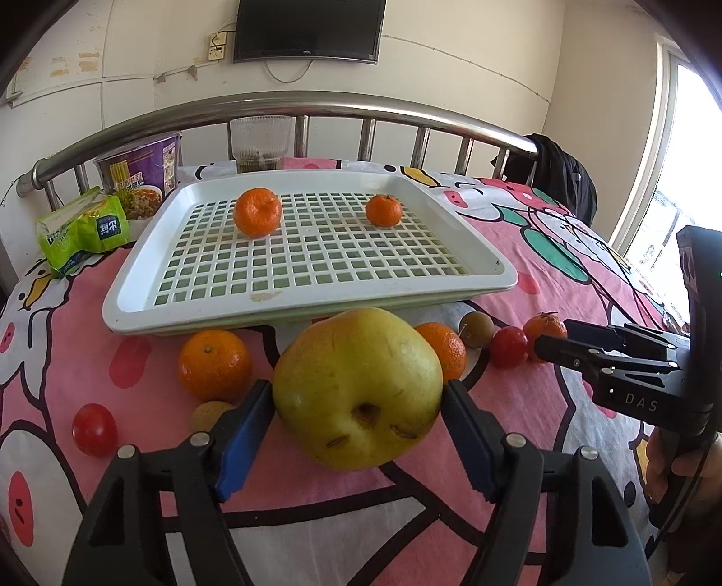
Question: Out of point [196, 347] and point [223, 246], which is closer in?
Answer: point [196, 347]

Question: distance from point [223, 246] to point [527, 276], in centimeters? Just the number.
Answer: 31.8

Question: Estimate the camera's range to point [527, 276]. Measure in centimeters. Just the number.
Answer: 27.3

Question: What's the distance from my viewpoint to point [317, 306], in centimeters? Just the number.
Answer: 14.9

